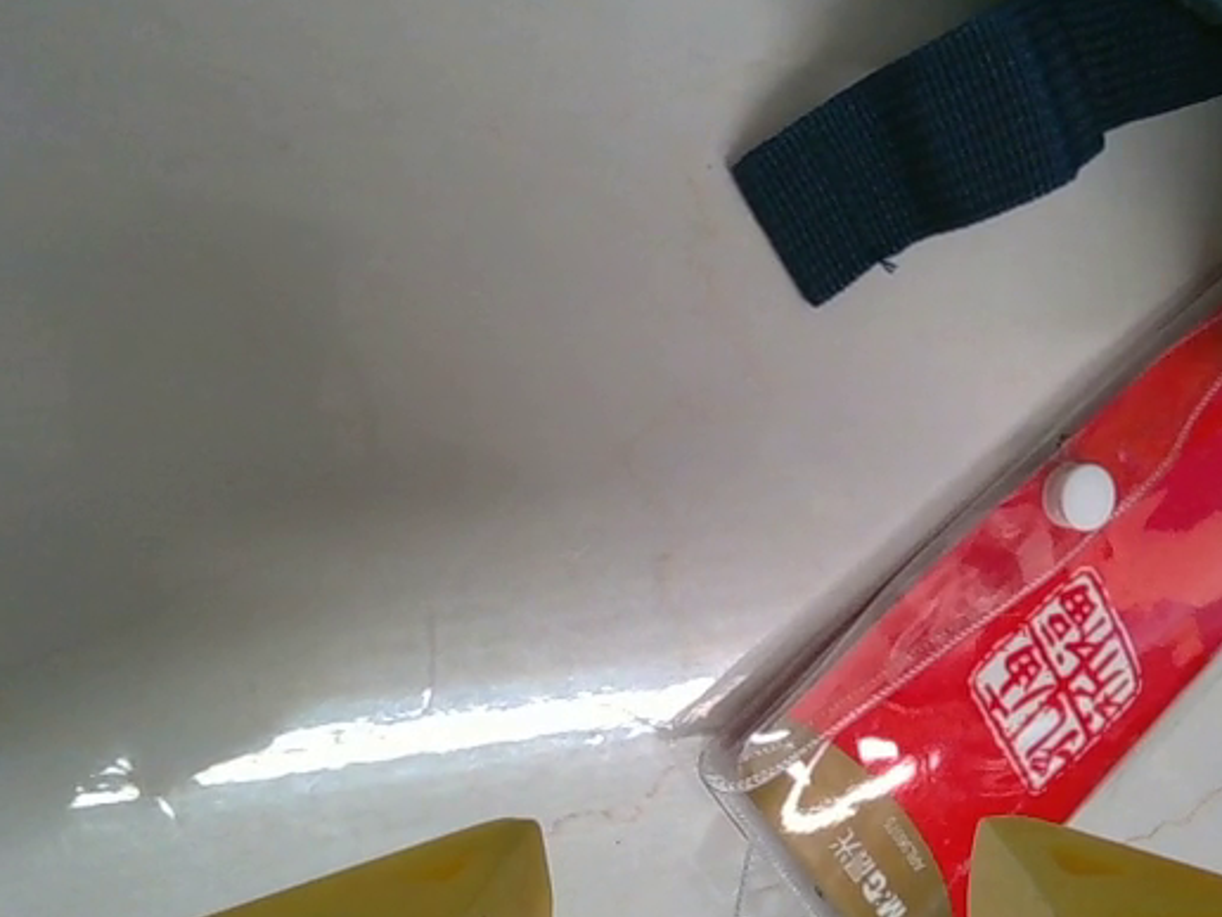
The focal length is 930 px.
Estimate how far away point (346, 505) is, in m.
0.119
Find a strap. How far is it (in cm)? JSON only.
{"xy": [988, 117], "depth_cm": 13.2}
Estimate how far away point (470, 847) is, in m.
0.084
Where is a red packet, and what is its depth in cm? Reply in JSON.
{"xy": [1010, 667], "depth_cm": 17.4}
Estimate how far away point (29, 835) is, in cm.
10.9
